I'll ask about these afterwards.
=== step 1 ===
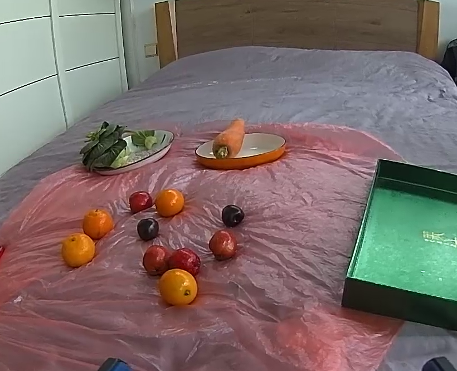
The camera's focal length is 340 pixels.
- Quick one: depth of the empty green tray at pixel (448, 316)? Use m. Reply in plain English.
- Approximately 0.235m.
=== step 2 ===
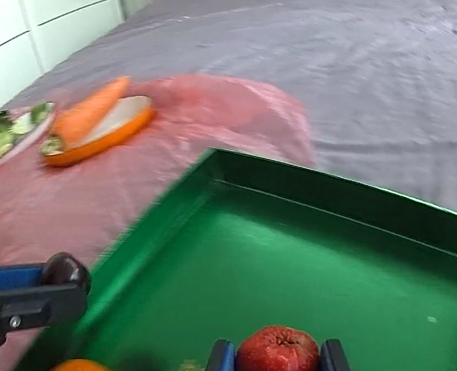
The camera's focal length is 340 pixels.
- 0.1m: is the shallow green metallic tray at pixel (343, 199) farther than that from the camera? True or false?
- true
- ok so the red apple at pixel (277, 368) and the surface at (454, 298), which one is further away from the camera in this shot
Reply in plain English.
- It's the surface at (454, 298).
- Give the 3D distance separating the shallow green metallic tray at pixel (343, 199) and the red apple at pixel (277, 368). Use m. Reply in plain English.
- Somewhere around 0.152m.
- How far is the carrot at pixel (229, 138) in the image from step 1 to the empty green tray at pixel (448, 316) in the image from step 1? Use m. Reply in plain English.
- roughly 0.475m
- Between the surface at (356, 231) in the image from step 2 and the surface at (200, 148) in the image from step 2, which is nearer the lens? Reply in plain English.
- Pretty sure it's the surface at (356, 231) in the image from step 2.
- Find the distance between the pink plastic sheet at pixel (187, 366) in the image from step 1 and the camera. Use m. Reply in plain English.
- Its depth is about 0.245m.
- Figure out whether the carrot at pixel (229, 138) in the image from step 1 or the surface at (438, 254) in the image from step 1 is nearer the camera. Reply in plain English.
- It looks like the surface at (438, 254) in the image from step 1 is nearer.
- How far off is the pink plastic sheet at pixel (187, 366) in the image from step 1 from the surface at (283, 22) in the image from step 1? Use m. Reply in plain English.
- About 1.833m.
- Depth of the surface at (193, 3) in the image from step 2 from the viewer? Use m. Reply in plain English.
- It's about 1.215m away.
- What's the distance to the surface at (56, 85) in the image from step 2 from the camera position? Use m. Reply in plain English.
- It's 0.772m away.
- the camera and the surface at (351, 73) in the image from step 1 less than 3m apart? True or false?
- true
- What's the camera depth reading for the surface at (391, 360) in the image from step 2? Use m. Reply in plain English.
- 0.147m from the camera.
